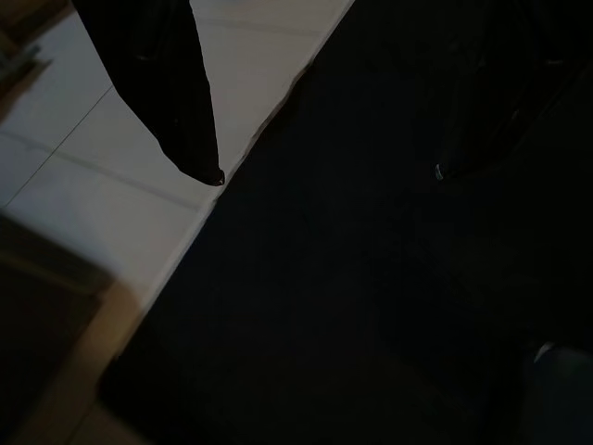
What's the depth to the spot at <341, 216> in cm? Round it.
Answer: 51 cm.
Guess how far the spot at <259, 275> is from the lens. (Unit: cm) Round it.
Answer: 51 cm.
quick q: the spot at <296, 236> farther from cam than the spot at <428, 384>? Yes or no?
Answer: Yes.
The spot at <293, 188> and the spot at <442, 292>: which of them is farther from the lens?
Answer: The spot at <293, 188>.
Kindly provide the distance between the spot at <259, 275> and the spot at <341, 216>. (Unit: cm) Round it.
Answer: 14 cm.
